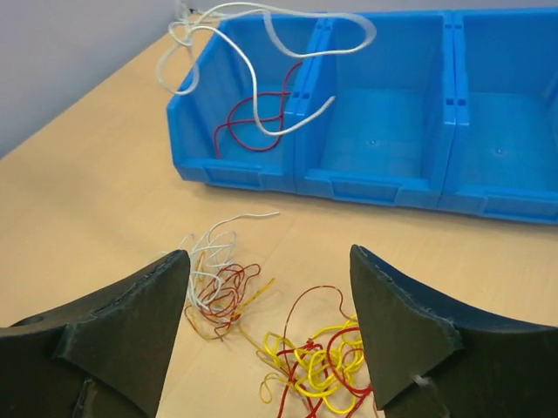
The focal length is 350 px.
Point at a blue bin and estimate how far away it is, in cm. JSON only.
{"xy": [377, 148], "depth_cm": 45.5}
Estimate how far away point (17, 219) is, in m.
0.490
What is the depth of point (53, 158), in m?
0.556
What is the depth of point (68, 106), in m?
0.676
